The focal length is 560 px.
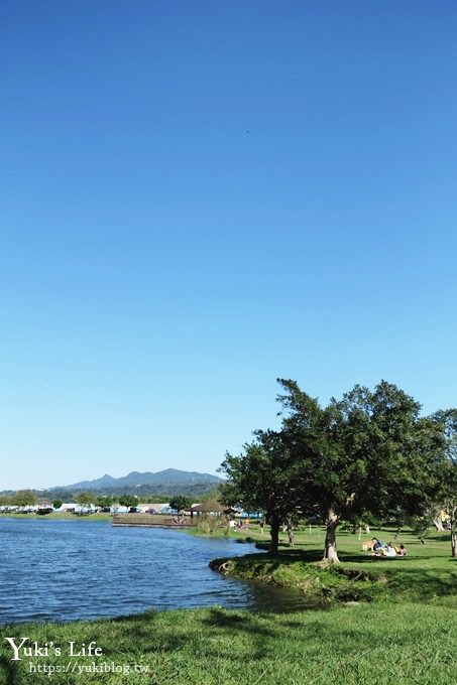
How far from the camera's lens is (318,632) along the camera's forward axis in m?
18.2

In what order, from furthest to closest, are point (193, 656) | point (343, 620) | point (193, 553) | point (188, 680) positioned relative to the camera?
point (193, 553) → point (343, 620) → point (193, 656) → point (188, 680)

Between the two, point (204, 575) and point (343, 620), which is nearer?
point (343, 620)

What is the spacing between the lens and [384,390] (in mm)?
40906

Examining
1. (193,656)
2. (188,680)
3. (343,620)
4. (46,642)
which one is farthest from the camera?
(343,620)

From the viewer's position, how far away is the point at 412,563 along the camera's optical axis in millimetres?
39844

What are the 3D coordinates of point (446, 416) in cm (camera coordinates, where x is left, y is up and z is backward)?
(-1794, -610, -4622)

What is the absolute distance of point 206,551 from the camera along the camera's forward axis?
71.8 metres

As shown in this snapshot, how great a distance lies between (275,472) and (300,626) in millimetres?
21324

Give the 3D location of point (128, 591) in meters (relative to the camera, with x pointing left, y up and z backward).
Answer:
(6.63, -16.57, -37.25)

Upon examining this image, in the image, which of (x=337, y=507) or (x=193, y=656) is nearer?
(x=193, y=656)

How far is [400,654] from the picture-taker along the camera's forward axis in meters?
13.3

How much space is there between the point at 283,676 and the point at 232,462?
117 ft

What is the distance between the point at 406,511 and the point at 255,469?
40.2 ft

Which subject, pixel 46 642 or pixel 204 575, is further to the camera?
pixel 204 575

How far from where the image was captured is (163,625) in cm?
2009

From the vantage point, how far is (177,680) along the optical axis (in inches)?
430

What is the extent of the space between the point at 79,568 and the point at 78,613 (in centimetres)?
2335

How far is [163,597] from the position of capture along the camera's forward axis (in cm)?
3456

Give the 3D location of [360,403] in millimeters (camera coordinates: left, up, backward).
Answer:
(-9776, -4515, -41531)

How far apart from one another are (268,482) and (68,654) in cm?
3060

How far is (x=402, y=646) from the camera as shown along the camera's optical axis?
14.7 meters

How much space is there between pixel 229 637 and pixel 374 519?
3236 centimetres
